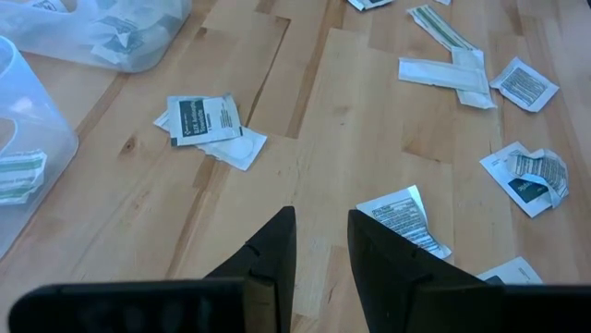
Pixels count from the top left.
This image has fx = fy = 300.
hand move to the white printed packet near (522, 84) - Right by 21.6 cm, up by 3.3 cm, forward by 21.6 cm.
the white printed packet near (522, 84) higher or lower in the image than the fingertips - Higher.
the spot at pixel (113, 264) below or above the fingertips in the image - Below.
